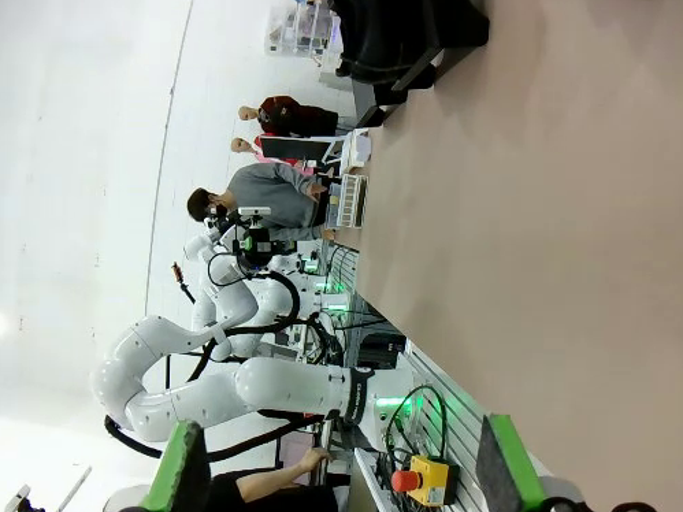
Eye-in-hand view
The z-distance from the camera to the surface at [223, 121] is 4.80 m.
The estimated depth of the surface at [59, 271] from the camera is 4.34 m.
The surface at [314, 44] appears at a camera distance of 4.95 m.
